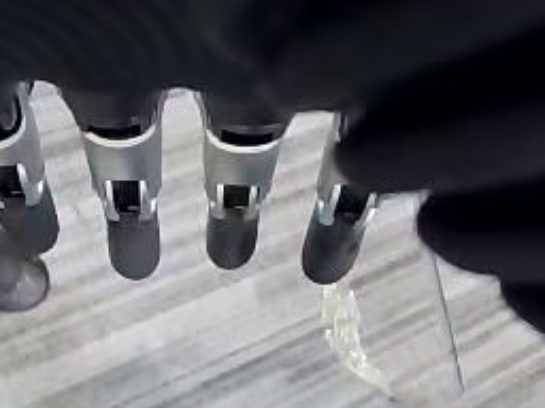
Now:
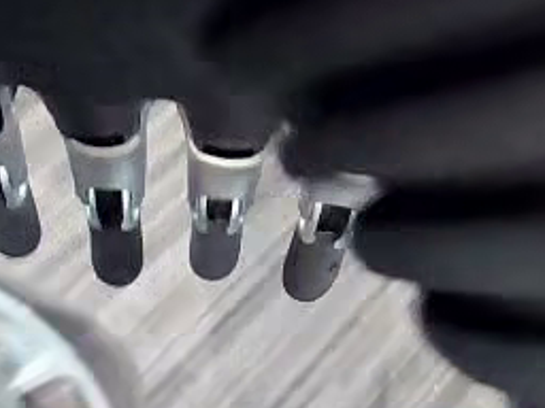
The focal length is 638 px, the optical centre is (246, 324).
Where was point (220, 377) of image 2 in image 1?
out of view
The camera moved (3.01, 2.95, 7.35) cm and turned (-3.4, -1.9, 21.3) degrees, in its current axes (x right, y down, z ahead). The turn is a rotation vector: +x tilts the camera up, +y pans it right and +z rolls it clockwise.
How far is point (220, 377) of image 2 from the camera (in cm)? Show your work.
In image 1: out of view, so can't triangulate
Depth by eye ≈ 61.5 cm
